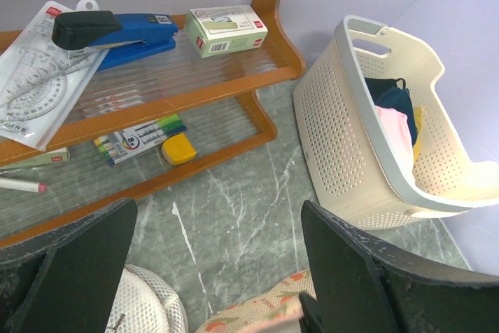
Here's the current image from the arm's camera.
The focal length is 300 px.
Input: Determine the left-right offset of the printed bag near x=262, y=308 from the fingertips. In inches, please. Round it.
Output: right by 2
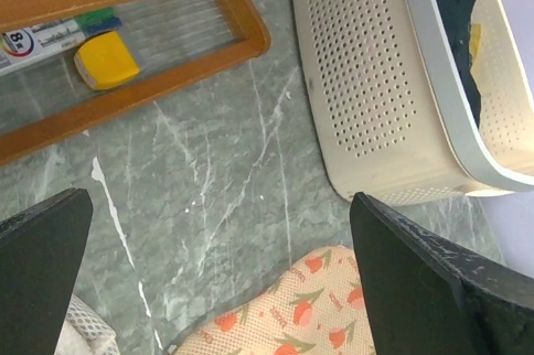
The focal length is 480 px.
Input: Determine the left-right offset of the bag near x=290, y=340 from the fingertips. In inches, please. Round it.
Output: right by 2
